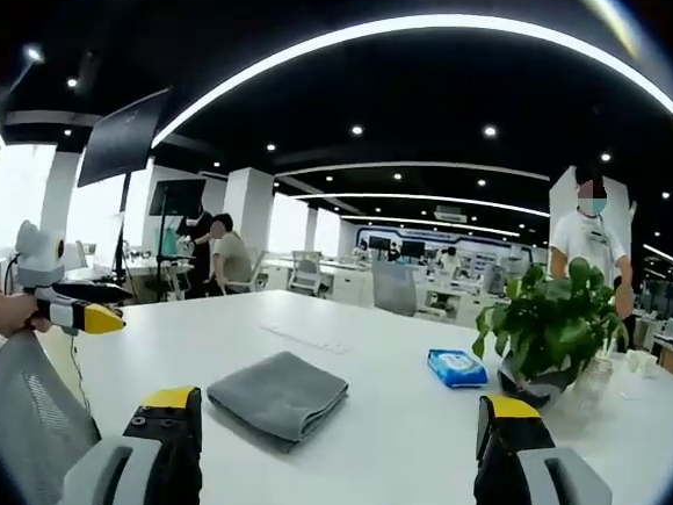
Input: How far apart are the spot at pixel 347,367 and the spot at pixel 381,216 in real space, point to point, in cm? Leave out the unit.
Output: 528
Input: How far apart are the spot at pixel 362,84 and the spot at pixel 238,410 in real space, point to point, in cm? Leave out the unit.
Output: 289
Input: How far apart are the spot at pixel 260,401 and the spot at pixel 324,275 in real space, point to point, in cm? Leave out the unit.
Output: 295
